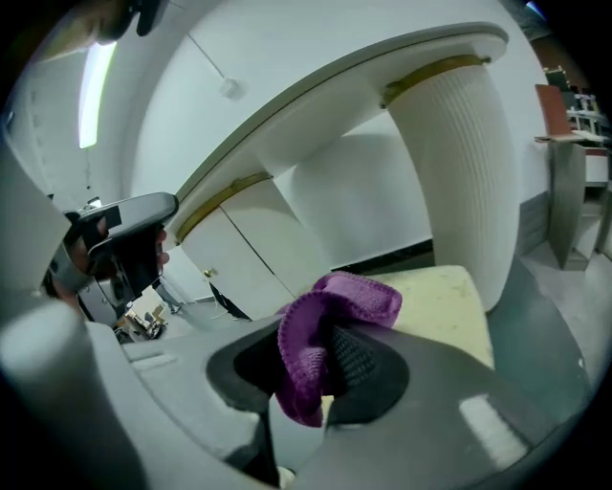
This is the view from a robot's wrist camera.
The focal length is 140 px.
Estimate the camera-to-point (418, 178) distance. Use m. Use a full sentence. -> Seen from the camera, point (418, 178) lies at a depth of 0.336 meters.
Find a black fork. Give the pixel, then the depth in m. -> I can't find the black fork in this picture.
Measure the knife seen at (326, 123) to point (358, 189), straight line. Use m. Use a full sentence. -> The camera can't see the knife from here.
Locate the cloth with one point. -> (320, 335)
